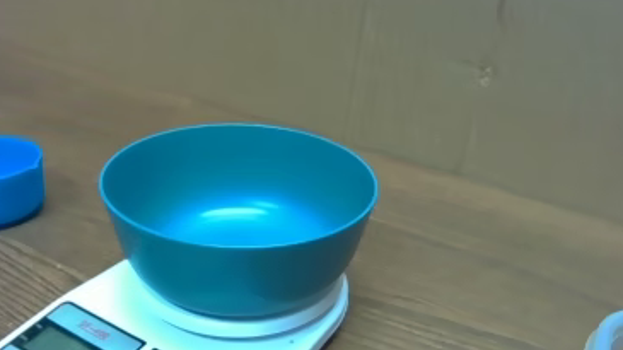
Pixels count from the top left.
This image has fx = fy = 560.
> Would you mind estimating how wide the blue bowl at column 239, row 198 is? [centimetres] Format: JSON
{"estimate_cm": 13.4}
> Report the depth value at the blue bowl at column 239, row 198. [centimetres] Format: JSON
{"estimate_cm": 42.0}
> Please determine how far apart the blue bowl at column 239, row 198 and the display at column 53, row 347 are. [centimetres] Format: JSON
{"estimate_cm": 16.5}
